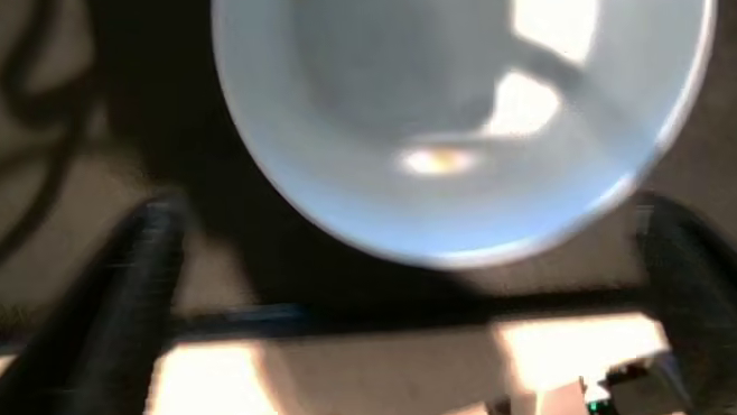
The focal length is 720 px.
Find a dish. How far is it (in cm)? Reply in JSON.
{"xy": [464, 45], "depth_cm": 22.2}
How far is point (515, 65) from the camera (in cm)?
22.4
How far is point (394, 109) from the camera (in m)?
0.228
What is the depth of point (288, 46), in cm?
21.6
